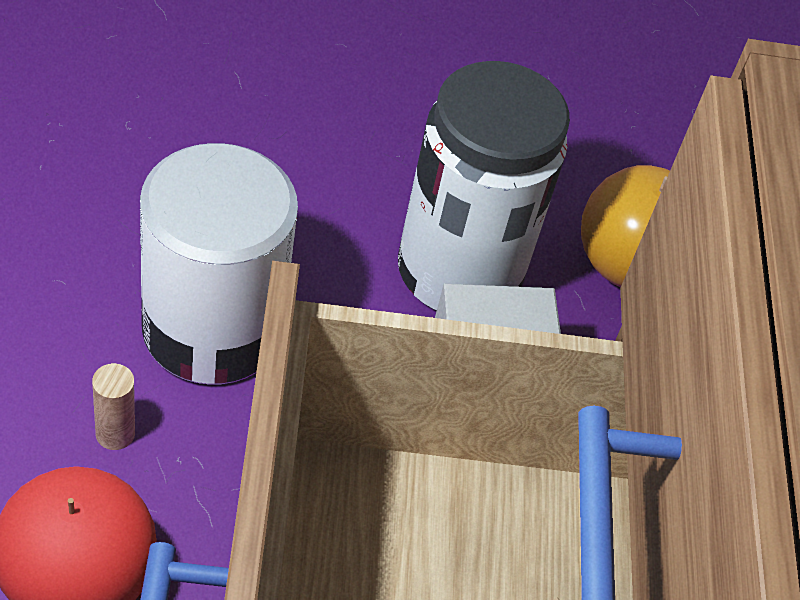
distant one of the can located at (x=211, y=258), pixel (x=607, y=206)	pixel (x=607, y=206)
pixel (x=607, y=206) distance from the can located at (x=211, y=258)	23.6cm
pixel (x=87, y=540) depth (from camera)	62.8cm
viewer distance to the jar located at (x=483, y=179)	71.2cm
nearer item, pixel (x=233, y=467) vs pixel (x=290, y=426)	pixel (x=290, y=426)
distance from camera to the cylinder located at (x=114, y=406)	69.6cm
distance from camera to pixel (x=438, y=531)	71.4cm
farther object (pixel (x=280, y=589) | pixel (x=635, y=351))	pixel (x=280, y=589)
